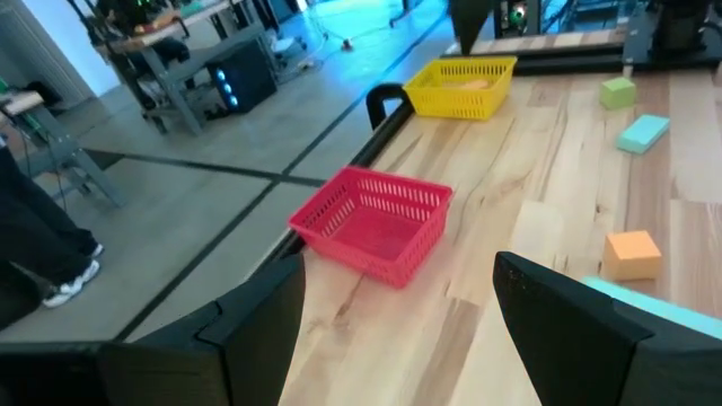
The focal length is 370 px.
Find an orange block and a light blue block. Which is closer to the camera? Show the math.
Orange block: pixel (633, 255), depth ≈ 29.9 cm
Light blue block: pixel (643, 133), depth ≈ 42.4 cm
Compare the depths: 29.9 < 42.4
Closer to the camera: orange block
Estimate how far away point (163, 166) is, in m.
2.860
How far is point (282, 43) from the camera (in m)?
3.917
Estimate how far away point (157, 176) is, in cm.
276.2
